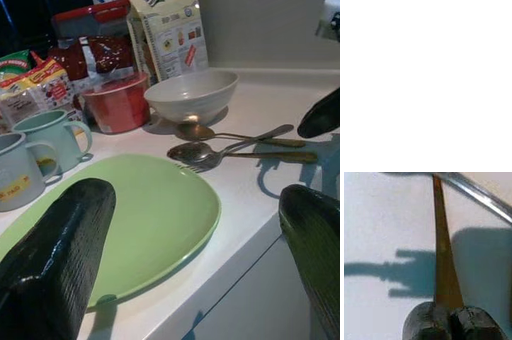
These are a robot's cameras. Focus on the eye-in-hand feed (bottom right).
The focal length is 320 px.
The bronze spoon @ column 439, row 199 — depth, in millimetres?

About 166 mm from the camera.

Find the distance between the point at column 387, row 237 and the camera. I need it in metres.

Looks like 0.156 m.

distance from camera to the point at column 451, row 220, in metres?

Estimated at 0.162 m.

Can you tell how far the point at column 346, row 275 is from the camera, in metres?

Close to 0.147 m.

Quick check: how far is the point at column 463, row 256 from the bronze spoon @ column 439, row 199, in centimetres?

Best guess: 3.3 cm.

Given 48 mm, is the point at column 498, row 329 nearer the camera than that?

No

